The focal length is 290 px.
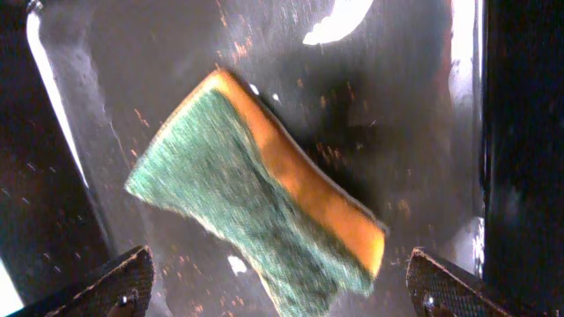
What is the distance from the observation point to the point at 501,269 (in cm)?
11.2

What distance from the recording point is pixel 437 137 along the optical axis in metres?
0.11

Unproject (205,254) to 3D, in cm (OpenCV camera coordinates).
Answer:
(-3.6, 4.7, 13.8)

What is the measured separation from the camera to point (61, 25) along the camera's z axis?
4.47 inches

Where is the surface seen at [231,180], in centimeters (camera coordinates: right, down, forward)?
(-1.7, 0.8, 9.9)

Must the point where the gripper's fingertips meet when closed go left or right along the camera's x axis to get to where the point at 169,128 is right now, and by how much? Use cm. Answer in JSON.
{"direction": "left", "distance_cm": 3.8}

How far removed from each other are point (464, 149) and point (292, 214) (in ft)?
0.24

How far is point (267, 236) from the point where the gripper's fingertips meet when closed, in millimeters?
10

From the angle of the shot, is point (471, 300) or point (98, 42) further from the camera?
point (98, 42)

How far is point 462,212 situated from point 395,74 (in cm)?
6.4

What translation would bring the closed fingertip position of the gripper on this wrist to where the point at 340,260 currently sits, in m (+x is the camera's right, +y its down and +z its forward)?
(0.022, 0.001, 0.005)

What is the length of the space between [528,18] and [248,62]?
8.9cm

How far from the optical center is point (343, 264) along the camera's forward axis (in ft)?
0.33

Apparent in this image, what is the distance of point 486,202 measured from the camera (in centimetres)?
11.4

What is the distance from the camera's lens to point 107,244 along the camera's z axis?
0.457 ft

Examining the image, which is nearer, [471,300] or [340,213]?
[471,300]

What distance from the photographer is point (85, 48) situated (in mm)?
115

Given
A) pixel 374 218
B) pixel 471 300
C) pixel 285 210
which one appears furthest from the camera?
pixel 374 218

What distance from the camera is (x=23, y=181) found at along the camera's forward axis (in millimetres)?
110

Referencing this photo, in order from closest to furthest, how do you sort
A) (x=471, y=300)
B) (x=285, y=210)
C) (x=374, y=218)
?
1. (x=471, y=300)
2. (x=285, y=210)
3. (x=374, y=218)

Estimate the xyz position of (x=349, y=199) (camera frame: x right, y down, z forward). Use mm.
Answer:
(29, 17, 118)

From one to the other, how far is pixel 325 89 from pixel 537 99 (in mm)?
65

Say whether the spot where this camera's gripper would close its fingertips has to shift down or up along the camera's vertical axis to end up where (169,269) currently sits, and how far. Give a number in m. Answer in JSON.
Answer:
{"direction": "down", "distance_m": 0.022}

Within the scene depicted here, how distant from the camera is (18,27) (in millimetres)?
109

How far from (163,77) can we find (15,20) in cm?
5.7

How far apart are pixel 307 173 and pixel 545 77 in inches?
3.01

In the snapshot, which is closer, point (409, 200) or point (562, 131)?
point (562, 131)
